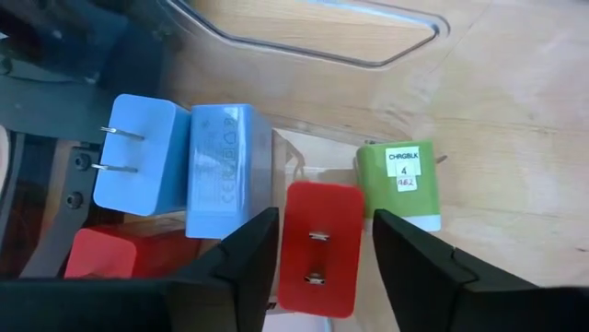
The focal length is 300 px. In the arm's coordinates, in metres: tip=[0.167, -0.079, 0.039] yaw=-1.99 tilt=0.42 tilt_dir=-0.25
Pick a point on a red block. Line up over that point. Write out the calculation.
Red block: pixel (324, 213)
Where the gripper would land: (324, 221)
Offset right in the picture ≈ 0.000 m
Offset up in the picture ≈ 0.003 m
Picture right, in the arm's axes = (cos(yaw), sin(yaw)) = (cos(-1.99), sin(-1.99)) = (-0.407, -0.913)
Picture up, in the arm's axes = (-sin(yaw), cos(yaw)) = (0.913, -0.407)
Move = offset right × picture right + offset up × picture up = 0.000 × (-0.407, -0.913) + 0.003 × (0.913, -0.407) = (0.003, -0.001) m
New position = tip + move = (0.167, -0.079) + (0.003, -0.001) = (0.170, -0.080) m
Distance to move = √(0.003² + (-0.001)²) = 0.003 m
Lined up already (within 0.02 m)? 0.003 < 0.02, so yes
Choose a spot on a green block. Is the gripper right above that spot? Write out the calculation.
Green block: pixel (398, 180)
Where the gripper would land: (324, 221)
Offset right in the picture ≈ 0.031 m
Offset up in the picture ≈ 0.015 m
Picture right, in the arm's axes = (cos(yaw), sin(yaw)) = (cos(-1.99), sin(-1.99)) = (-0.407, -0.913)
Picture up, in the arm's axes = (-sin(yaw), cos(yaw)) = (0.913, -0.407)
Move = offset right × picture right + offset up × picture up = 0.031 × (-0.407, -0.913) + 0.015 × (0.913, -0.407) = (0.001, -0.034) m
New position = tip + move = (0.167, -0.079) + (0.001, -0.034) = (0.168, -0.113) m
Distance to move = √(0.001² + (-0.034)²) = 0.034 m
Lined up (within 0.02 m)? 0.034 ≥ 0.02, so no
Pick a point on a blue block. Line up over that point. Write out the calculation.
Blue block: pixel (230, 170)
Where the gripper would land: (324, 221)
Offset right in the picture ≈ -0.038 m
Offset up in the picture ≈ 0.019 m
Picture right, in the arm's axes = (cos(yaw), sin(yaw)) = (cos(-1.99), sin(-1.99)) = (-0.407, -0.913)
Picture up, in the arm's axes = (-sin(yaw), cos(yaw)) = (0.913, -0.407)
Move = offset right × picture right + offset up × picture up = -0.038 × (-0.407, -0.913) + 0.019 × (0.913, -0.407) = (0.033, 0.027) m
New position = tip + move = (0.167, -0.079) + (0.033, 0.027) = (0.200, -0.052) m
Distance to move = √(0.033² + 0.027²) = 0.043 m
Lined up already (within 0.02 m)? 0.043 ≥ 0.02, so no
